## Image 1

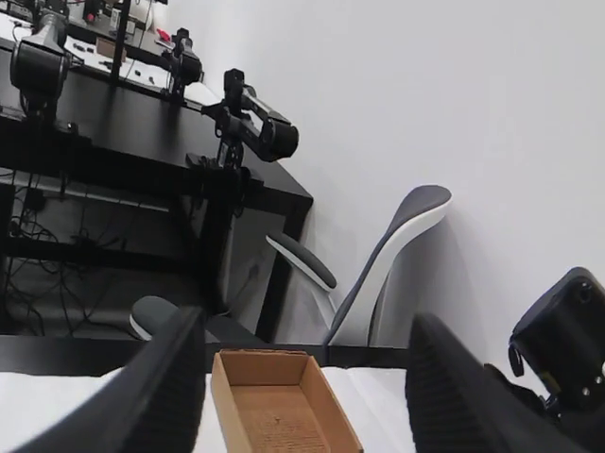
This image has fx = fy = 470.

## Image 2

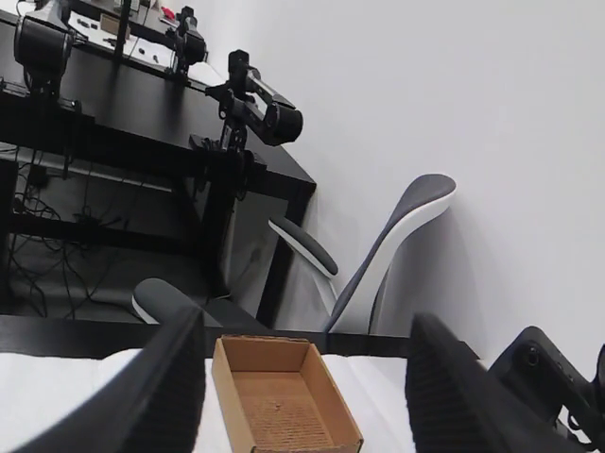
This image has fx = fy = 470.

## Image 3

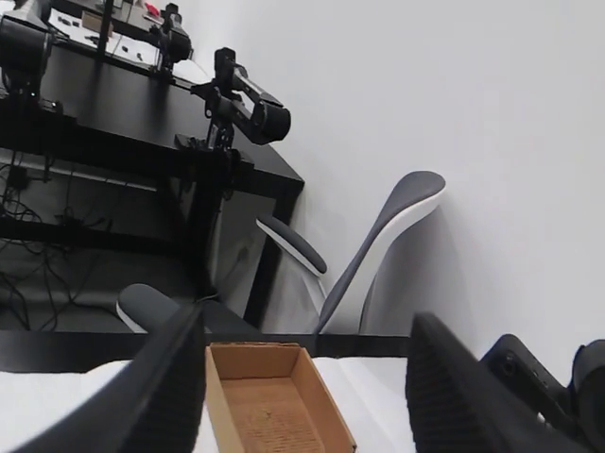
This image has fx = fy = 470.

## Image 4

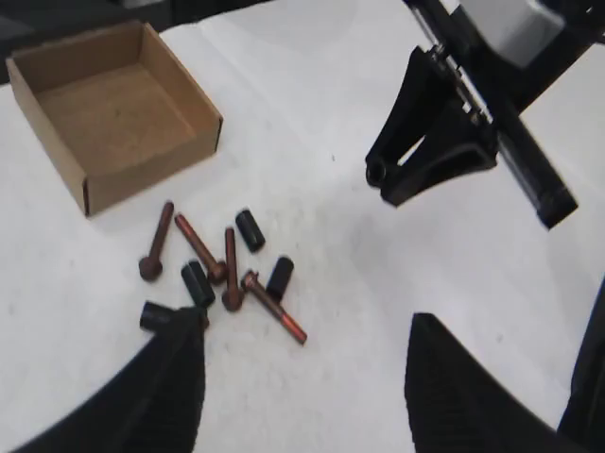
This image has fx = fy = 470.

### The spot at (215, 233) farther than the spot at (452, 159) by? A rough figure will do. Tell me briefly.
Around 12 centimeters deeper.

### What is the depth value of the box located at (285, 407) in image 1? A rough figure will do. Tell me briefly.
Depth: 49 centimeters.

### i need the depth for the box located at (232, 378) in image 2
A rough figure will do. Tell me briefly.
44 centimeters, roughly.

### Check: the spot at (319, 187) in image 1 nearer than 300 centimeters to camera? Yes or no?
yes

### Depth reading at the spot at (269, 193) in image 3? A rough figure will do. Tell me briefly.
112 centimeters or so.

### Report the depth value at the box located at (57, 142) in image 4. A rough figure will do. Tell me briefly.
Maybe 36 centimeters.

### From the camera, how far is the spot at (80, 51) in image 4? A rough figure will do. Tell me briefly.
Estimated at 43 centimeters.

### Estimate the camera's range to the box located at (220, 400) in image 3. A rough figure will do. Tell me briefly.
43 centimeters or so.

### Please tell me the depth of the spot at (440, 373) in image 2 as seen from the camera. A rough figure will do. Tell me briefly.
The spot at (440, 373) in image 2 sits about 10 centimeters away.

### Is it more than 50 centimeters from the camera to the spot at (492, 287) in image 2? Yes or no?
yes

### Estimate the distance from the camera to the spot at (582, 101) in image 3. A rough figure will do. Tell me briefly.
About 61 centimeters.

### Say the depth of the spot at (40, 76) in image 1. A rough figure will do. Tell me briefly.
Looks like 73 centimeters.

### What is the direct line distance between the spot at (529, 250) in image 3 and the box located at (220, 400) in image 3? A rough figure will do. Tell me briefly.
Best guess: 47 centimeters.

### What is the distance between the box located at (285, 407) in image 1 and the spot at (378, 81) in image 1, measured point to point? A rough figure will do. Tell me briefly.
Roughly 71 centimeters.

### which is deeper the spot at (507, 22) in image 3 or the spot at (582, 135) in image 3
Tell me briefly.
It's the spot at (507, 22) in image 3.

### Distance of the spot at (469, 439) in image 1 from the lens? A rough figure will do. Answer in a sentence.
The camera is 8 centimeters from the spot at (469, 439) in image 1.

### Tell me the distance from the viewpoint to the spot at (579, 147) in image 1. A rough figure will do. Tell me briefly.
Approximately 63 centimeters.

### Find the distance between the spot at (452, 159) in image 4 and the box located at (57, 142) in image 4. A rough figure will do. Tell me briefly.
roughly 29 centimeters

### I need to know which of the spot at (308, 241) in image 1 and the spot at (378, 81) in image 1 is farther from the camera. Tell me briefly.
The spot at (308, 241) in image 1, it's more distant.

